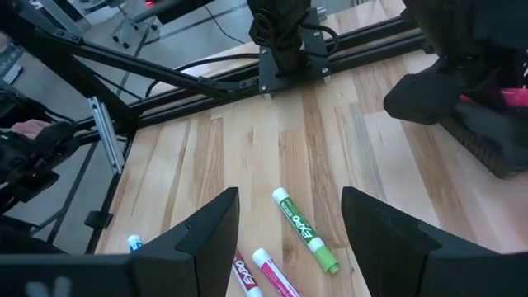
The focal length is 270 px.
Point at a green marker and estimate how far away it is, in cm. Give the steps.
Pixel: (305, 233)
Edge pixels: (277, 189), (335, 272)
Size in pixels = √((335 - 277)² + (272 - 189)²) = 101 px
Actual size ≈ 11.9 cm
Distance = focal length × actual size / size in pixels = 270 × 11.9 / 101 = 31.8 cm
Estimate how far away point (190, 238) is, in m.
0.07
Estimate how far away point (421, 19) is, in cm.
23.5
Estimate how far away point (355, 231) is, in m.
0.09
